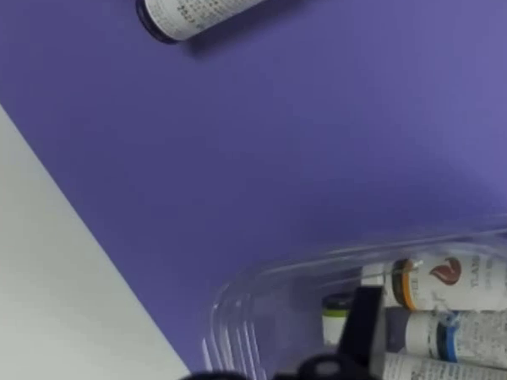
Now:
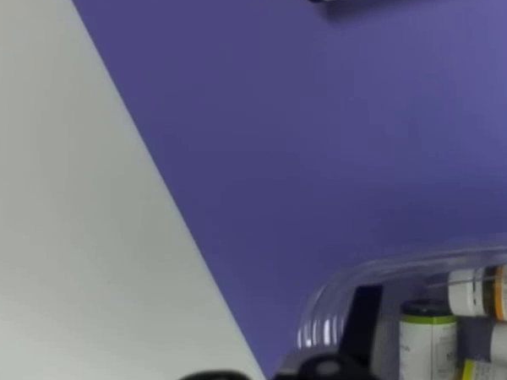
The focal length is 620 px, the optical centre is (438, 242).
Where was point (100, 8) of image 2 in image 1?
[3, 76]
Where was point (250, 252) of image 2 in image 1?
[172, 282]
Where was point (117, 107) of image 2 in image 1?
[35, 165]
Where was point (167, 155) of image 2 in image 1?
[86, 203]
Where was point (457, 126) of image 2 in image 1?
[324, 138]
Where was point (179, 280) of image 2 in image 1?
[119, 316]
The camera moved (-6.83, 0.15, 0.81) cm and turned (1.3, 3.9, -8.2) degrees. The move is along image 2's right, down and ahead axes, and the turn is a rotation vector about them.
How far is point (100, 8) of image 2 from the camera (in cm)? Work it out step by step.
Same point in image 1: (3, 76)
Lens distortion: small
Without the rotation = (3, 76) rotated by (-1.3, -3.9, 8.2) degrees = (-31, 17)
Shift in x = -31 - 100 = -131 px
Pixels from centre = -31 - 438 = -469 px
Depth = (focal length × move right - pixels from centre × move ahead) / shift = (620 × (-6.83) - (-469) × 0.81) / (-131) = (-4234.6 - (-379.89)) / (-131) = -3854.71 / (-131) = 29.4 cm
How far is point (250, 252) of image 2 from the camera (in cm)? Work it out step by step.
Same point in image 1: (172, 282)
Lens distortion: small
Without the rotation = (172, 282) rotated by (-1.3, -3.9, 8.2) degrees = (116, 255)
Shift in x = 116 - 250 = -134 px
Pixels from centre = 116 - 438 = -322 px
Depth = (focal length × move right - pixels from centre × move ahead) / shift = (620 × (-6.83) - (-322) × 0.81) / (-134) = (-4234.6 - (-260.82)) / (-134) = -3973.78 / (-134) = 29.7 cm
